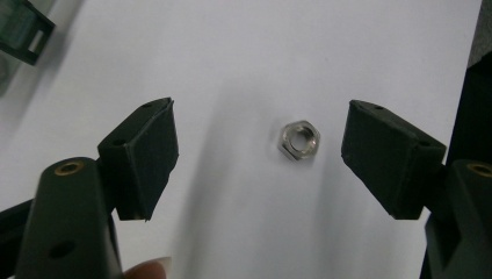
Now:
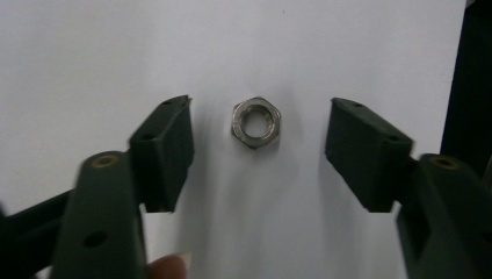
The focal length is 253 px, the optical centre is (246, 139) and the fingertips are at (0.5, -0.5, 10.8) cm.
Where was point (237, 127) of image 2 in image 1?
[287, 141]
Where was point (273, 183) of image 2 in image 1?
[308, 188]
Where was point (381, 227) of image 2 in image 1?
[408, 234]
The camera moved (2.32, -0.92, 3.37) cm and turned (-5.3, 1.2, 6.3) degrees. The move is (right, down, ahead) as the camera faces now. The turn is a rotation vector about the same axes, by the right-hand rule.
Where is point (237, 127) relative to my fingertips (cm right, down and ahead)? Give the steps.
Match in image 1: (287, 141)
Lens distortion: small
Without the rotation = (287, 141) rotated by (5.3, -1.2, -6.3) degrees = (280, 113)
Shift in x = 280 - 237 = 43 px
Pixels from centre = 280 - 246 = 34 px
Depth = (focal length * move right - pixels from centre * move ahead) / shift = (253 * 2.32 - 34 * 3.37) / 43 = (586.96 - 114.58) / 43 = 472.38 / 43 = 11.0 cm
Right of the camera = (x - centre x) * depth / focal length = (237 - 246) * 11.0 / 253 = -0.4 cm
Down from the camera = (y - centre y) * depth / focal length = (127 - 139) * 11.0 / 253 = -0.5 cm
Offset = (right, down, depth) - fingertips = (-0.4, -0.5, 11.0) - (0.5, -0.5, 10.8) = (-0.9, 0.0, 0.2) cm
Between the fingers? yes
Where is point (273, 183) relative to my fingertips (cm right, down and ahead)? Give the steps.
Match in image 1: (308, 188)
Lens distortion: small
Without the rotation = (308, 188) rotated by (5.3, -1.2, -6.3) degrees = (305, 157)
Shift in x = 305 - 273 = 32 px
Pixels from centre = 305 - 246 = 59 px
Depth = (focal length * move right - pixels from centre * move ahead) / shift = (253 * 2.32 - 59 * 3.37) / 32 = (586.96 - 198.83) / 32 = 388.13 / 32 = 12.1 cm
Right of the camera = (x - centre x) * depth / focal length = (273 - 246) * 12.1 / 253 = 1.3 cm
Down from the camera = (y - centre y) * depth / focal length = (183 - 139) * 12.1 / 253 = 2.1 cm
Offset = (right, down, depth) - fingertips = (1.3, 2.1, 12.1) - (0.5, -0.5, 10.8) = (0.8, 2.6, 1.3) cm
Between the fingers? no
